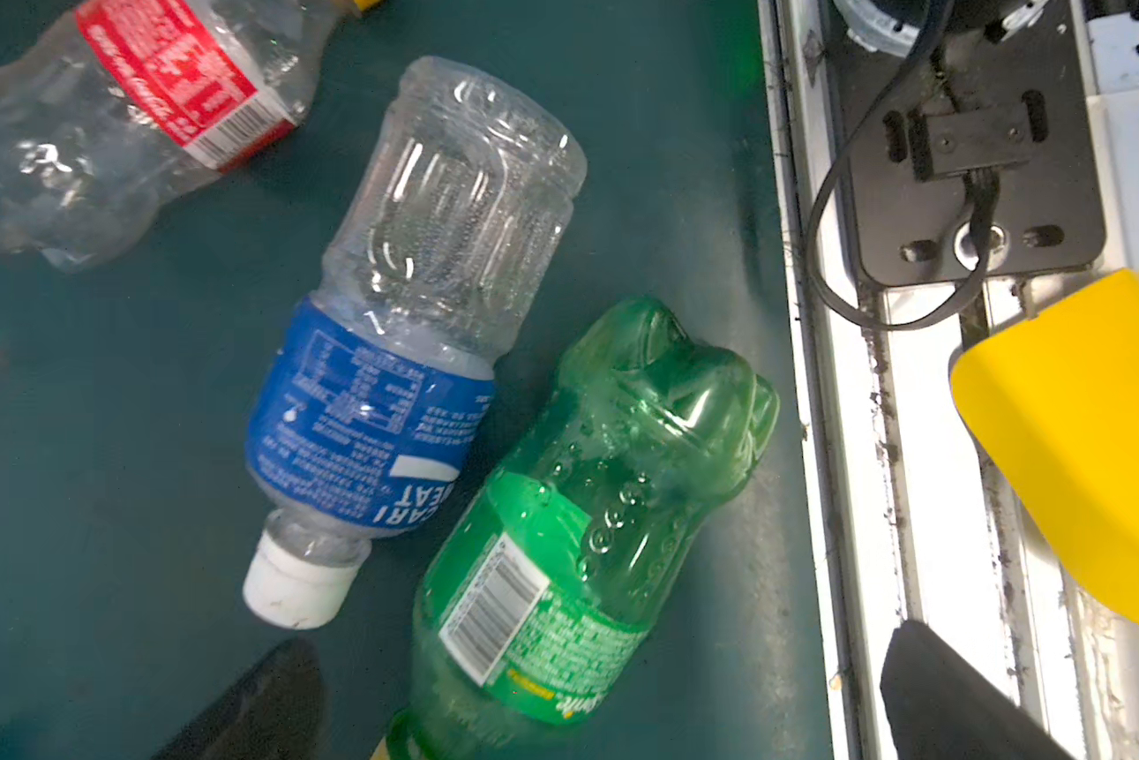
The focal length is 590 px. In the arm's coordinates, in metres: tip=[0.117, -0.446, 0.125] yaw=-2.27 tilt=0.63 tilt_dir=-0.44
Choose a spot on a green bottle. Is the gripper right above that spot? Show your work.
Green bottle: pixel (581, 515)
Where the gripper would land: (630, 553)
Offset right in the image ~ -0.012 m
Offset up in the image ~ 0.008 m
Image right, in the arm's axes = (cos(yaw), sin(yaw)) = (cos(-2.27), sin(-2.27)) = (-0.644, -0.765)
Image up, in the arm's axes = (-sin(yaw), cos(yaw)) = (0.765, -0.644)
Move = offset right * image right + offset up * image up = -0.012 * (-0.644, -0.765) + 0.008 * (0.765, -0.644) = (0.014, 0.004) m
New position = tip + move = (0.117, -0.446) + (0.014, 0.004) = (0.131, -0.442) m
Length of the move = sqrt(0.014**2 + 0.004**2) = 0.015 m
Lined up (within 0.02 m)? 0.015 < 0.02, so yes
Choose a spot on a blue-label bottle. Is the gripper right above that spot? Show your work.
Blue-label bottle: pixel (388, 377)
Where the gripper would land: (630, 553)
Offset right in the image ~ -0.064 m
Offset up in the image ~ 0.040 m
Image right, in the arm's axes = (cos(yaw), sin(yaw)) = (cos(-2.27), sin(-2.27)) = (-0.644, -0.765)
Image up, in the arm's axes = (-sin(yaw), cos(yaw)) = (0.765, -0.644)
Move = offset right * image right + offset up * image up = -0.064 * (-0.644, -0.765) + 0.040 * (0.765, -0.644) = (0.072, 0.023) m
New position = tip + move = (0.117, -0.446) + (0.072, 0.023) = (0.189, -0.423) m
Length of the move = sqrt(0.072**2 + 0.023**2) = 0.076 m
Lined up (within 0.02 m)? 0.076 >= 0.02, so no
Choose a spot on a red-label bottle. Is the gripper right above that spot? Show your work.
Red-label bottle: pixel (160, 94)
Where the gripper would land: (630, 553)
Offset right in the image ~ -0.150 m
Offset up in the image ~ 0.125 m
Image right, in the arm's axes = (cos(yaw), sin(yaw)) = (cos(-2.27), sin(-2.27)) = (-0.644, -0.765)
Image up, in the arm's axes = (-sin(yaw), cos(yaw)) = (0.765, -0.644)
Move = offset right * image right + offset up * image up = -0.150 * (-0.644, -0.765) + 0.125 * (0.765, -0.644) = (0.192, 0.034) m
New position = tip + move = (0.117, -0.446) + (0.192, 0.034) = (0.309, -0.412) m
Length of the move = sqrt(0.192**2 + 0.034**2) = 0.195 m
Lined up (within 0.02 m)? 0.195 >= 0.02, so no
